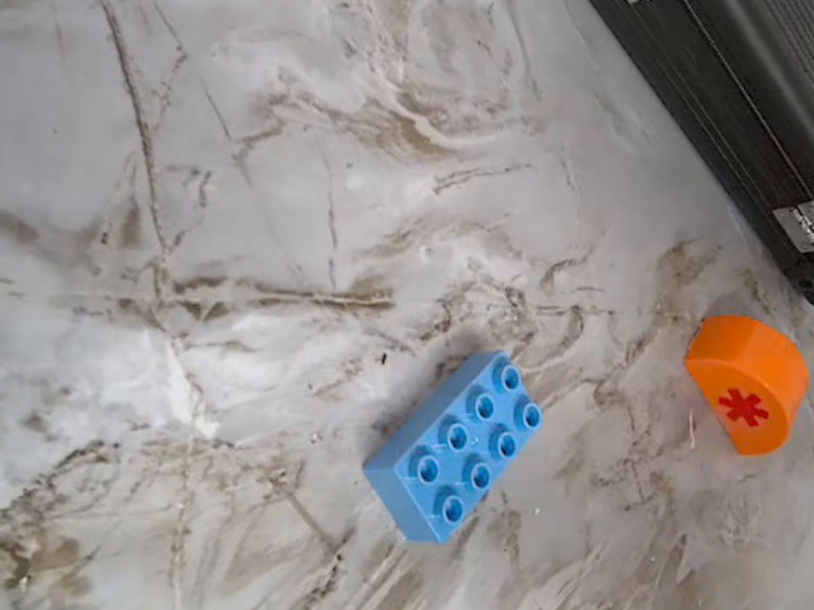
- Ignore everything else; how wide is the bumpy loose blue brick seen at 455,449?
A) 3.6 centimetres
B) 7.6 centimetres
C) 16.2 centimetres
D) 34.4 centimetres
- A)
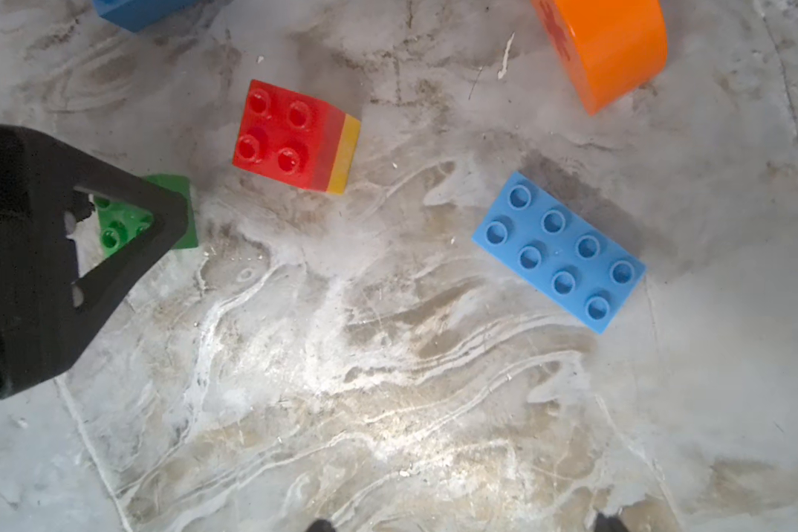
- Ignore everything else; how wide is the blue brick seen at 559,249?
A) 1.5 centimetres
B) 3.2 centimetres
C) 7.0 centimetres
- B)
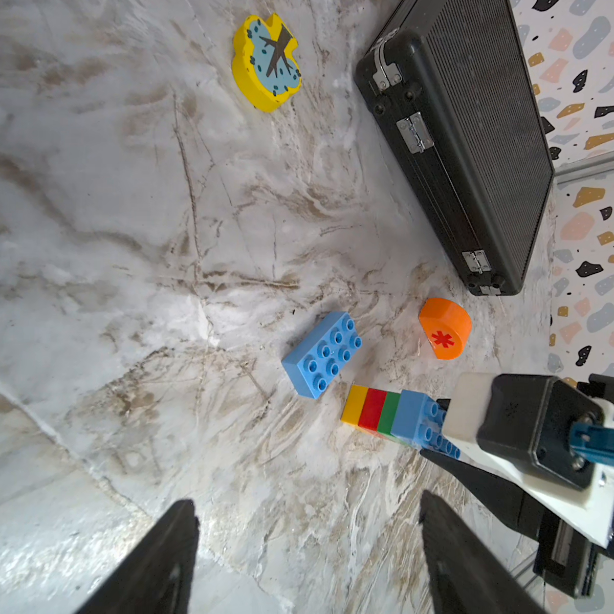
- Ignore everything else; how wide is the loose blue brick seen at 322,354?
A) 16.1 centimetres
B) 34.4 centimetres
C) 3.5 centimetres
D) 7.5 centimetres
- C)
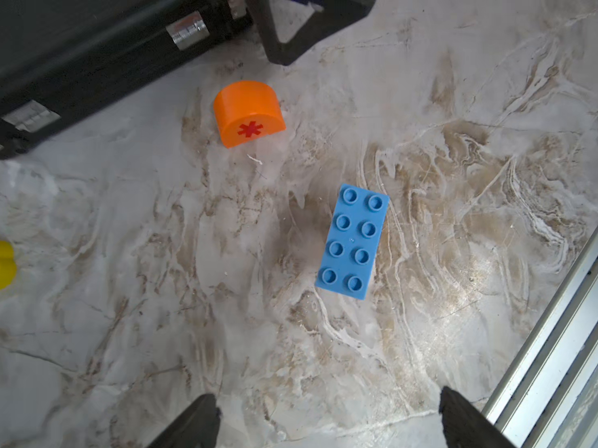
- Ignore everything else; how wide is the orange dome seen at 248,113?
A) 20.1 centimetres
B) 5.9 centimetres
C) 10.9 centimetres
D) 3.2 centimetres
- B)
